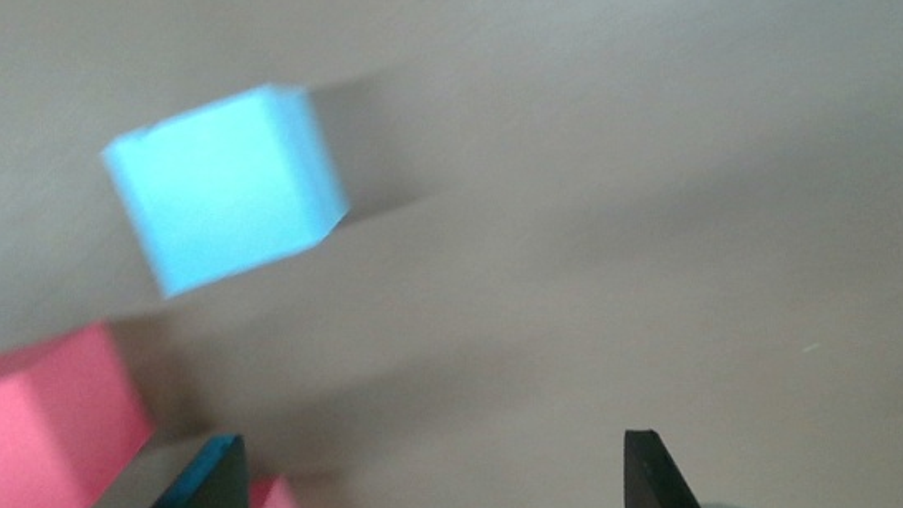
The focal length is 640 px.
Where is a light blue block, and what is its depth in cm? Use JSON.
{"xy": [230, 187], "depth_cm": 23.3}
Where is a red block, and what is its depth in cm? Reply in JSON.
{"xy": [47, 419], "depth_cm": 24.1}
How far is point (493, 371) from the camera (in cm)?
31.1
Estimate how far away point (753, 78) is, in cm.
29.4
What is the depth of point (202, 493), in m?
0.124
